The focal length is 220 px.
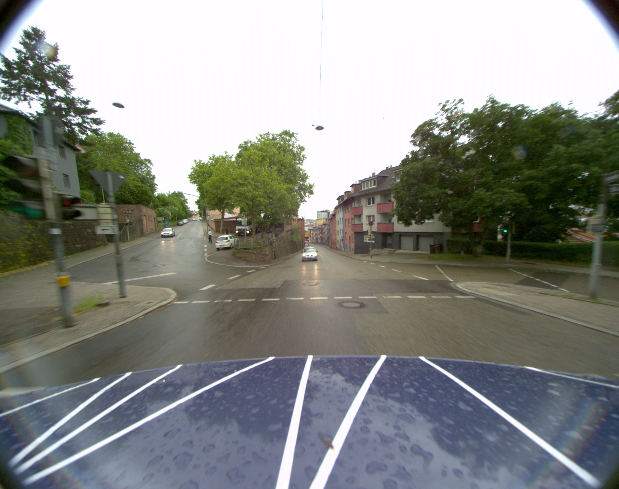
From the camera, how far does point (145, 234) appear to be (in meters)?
39.6

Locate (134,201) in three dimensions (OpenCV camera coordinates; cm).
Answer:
(-3572, -911, 4398)

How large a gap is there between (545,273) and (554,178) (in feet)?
18.9

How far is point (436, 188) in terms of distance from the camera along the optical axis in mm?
17101

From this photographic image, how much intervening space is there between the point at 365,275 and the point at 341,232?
4438 cm

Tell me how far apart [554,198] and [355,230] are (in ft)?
79.5

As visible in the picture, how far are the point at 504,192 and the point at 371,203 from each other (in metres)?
19.5

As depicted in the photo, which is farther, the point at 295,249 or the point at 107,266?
the point at 295,249

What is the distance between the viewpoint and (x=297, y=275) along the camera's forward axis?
1226 centimetres

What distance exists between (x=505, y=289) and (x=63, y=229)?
14076mm

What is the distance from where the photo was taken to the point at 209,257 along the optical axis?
65.6 ft

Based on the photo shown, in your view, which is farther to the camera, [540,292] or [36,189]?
[540,292]

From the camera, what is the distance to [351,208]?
1558 inches

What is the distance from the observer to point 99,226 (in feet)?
21.5

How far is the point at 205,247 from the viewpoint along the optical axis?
83.9ft

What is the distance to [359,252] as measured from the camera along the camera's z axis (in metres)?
35.6

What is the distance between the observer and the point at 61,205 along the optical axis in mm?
4258

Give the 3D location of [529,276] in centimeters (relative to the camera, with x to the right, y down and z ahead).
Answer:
(1301, 173, 1294)

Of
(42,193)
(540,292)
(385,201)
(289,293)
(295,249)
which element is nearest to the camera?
(42,193)

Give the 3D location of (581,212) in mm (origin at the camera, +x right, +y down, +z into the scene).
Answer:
(30550, -3861, 24490)

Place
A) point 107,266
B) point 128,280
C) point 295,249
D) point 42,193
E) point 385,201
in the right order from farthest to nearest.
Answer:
point 295,249 → point 385,201 → point 107,266 → point 128,280 → point 42,193

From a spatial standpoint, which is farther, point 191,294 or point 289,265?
point 289,265

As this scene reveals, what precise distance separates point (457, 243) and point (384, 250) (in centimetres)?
989
